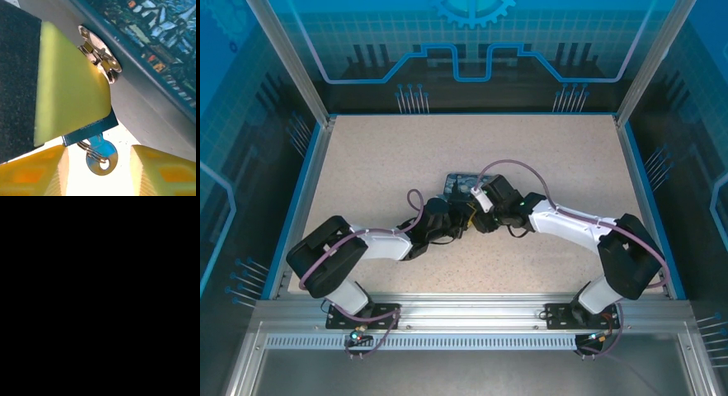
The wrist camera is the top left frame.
the padlock @ x=89, y=132 offset from gripper (L/R) (m; use signs: + is right)	-0.004
forward gripper travel left to the metal hasp @ x=98, y=57 (m)	0.012
gripper lateral delta to the Starry Night box @ x=188, y=31 (m; count right as positive)	0.034
horizontal and vertical gripper correction for the metal hasp @ x=98, y=57 (m; count right and up as positive)	-0.001, 0.043
wrist frame vert delta from the gripper's centerline to the padlock @ x=89, y=132 (m; use signs: + is up)	0.018
